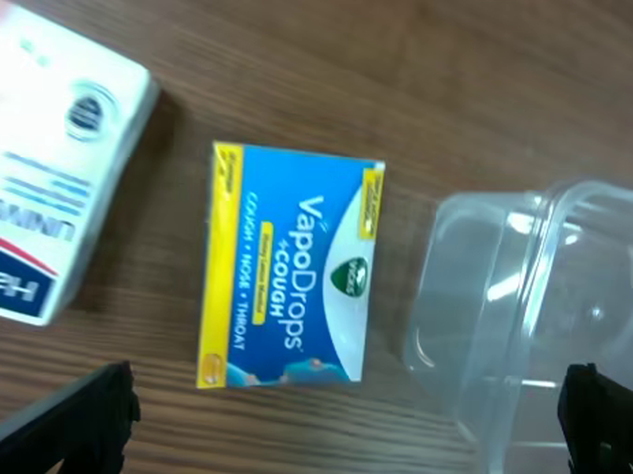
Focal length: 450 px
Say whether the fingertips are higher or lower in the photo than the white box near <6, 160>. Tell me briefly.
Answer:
In the photo, the fingertips appear lower than the white box near <6, 160>.
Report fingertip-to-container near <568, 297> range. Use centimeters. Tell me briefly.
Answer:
25.3 centimetres from the fingertips.
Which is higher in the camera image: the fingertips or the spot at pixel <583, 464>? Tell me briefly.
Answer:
In the camera image, the fingertips appear higher than the spot at pixel <583, 464>.
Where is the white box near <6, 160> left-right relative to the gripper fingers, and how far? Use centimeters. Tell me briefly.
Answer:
For the white box near <6, 160>: 12.2 centimetres to the left.
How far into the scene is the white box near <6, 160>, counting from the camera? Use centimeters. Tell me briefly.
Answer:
That's 15.6 centimetres.
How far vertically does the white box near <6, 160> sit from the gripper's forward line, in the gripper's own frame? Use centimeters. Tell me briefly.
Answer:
Target offset 2.6 centimetres up.
